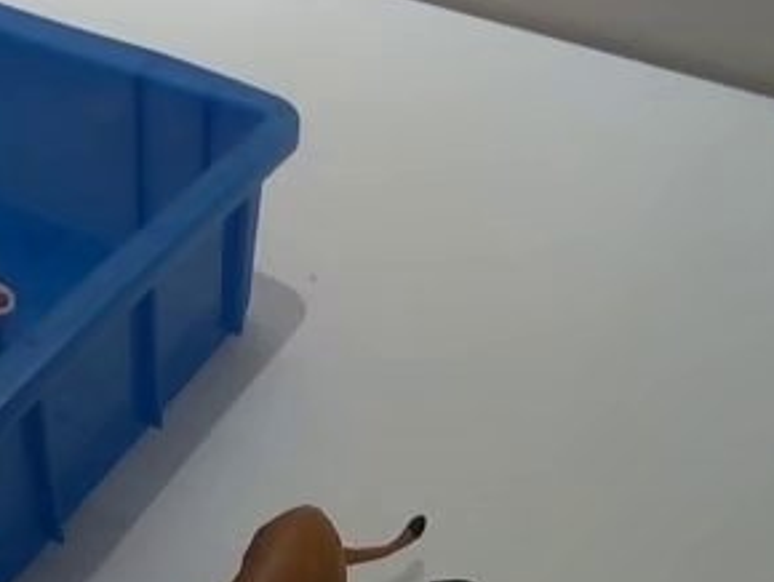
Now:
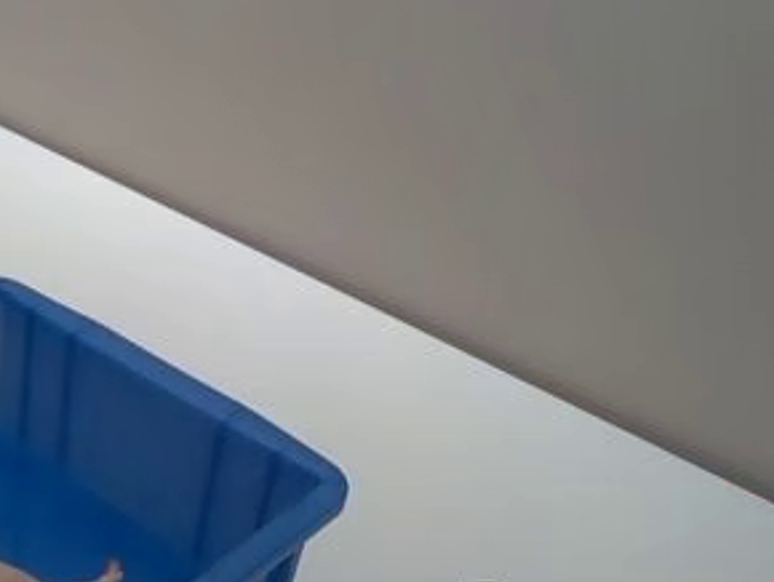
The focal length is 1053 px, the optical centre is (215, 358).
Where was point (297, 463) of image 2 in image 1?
[233, 101]
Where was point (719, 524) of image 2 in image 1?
[724, 128]
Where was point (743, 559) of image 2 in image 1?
[756, 159]
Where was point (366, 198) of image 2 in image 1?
out of view
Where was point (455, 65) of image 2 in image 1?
out of view
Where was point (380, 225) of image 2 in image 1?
out of view
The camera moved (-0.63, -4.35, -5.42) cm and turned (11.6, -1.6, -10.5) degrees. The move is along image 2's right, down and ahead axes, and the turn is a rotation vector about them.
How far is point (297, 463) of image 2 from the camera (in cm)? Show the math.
In image 1: (233, 101)
Lens distortion: small
With the camera's turn undone = (233, 101) rotated by (-11.6, 1.6, 10.5) degrees = (288, 328)
Disparity in y = 328 - 463 = -135 px
Pixels from centre = 328 - 358 = -30 px
Depth = (focal length * move down - pixels from centre * move ahead) / disparity = (1053 * (-4.35) - (-30) * (-5.42)) / (-135) = (-4580.55 - 162.6) / (-135) = -4743.15 / (-135) = 35.1 cm
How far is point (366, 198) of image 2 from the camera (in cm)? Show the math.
In image 1: out of view, so can't triangulate
Estimated depth ~ 60.3 cm
